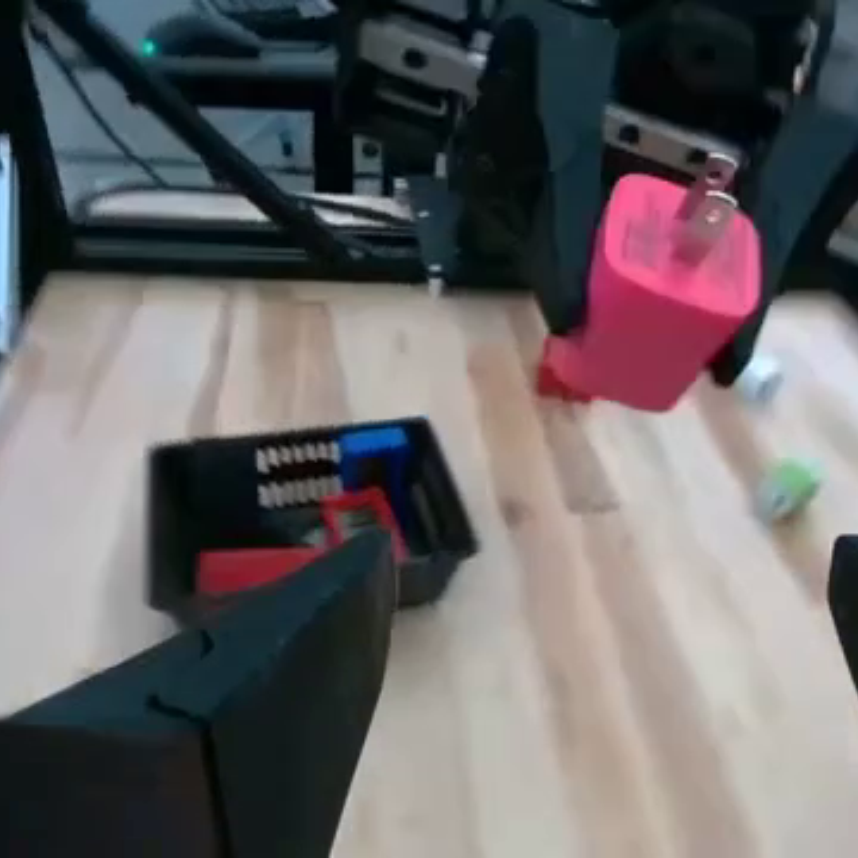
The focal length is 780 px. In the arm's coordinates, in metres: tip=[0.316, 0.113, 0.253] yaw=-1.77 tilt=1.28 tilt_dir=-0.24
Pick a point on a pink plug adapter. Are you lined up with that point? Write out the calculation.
Pink plug adapter: pixel (673, 284)
Where the gripper would land if lowered straight down: below the image
Error right in the image ≈ 0.012 m
Error up in the image ≈ 0.061 m
Image right, in the arm's axes = (cos(yaw), sin(yaw)) = (cos(-1.77), sin(-1.77)) = (-0.198, -0.980)
Image up, in the arm's axes = (-sin(yaw), cos(yaw)) = (0.980, -0.198)
Move = error right × image right + error up × image up = 0.012 × (-0.198, -0.980) + 0.061 × (0.980, -0.198) = (0.057, -0.024) m
Target = tip + move = (0.316, 0.113) + (0.057, -0.024) = (0.373, 0.089) m
Length of the move = √(0.057² + (-0.024)²) = 0.062 m
Lined up (within 0.02 m)? 0.062 ≥ 0.02, so no
